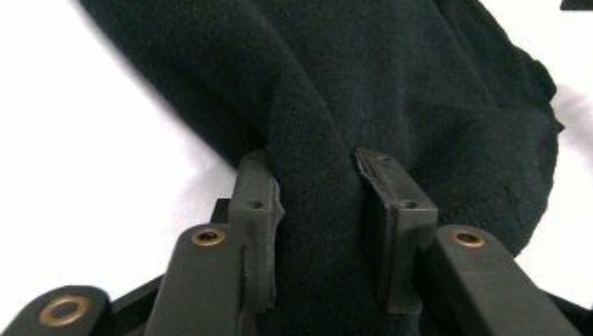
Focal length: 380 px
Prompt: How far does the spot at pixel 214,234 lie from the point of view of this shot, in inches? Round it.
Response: Looks like 3 in.

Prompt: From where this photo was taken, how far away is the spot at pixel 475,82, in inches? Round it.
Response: That's 8 in.

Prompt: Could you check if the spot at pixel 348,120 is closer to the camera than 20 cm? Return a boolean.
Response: true

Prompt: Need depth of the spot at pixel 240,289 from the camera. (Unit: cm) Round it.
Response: It's roughly 6 cm from the lens.

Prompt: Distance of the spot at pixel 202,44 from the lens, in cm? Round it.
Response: Roughly 10 cm.

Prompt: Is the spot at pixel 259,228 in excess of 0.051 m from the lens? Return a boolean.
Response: true

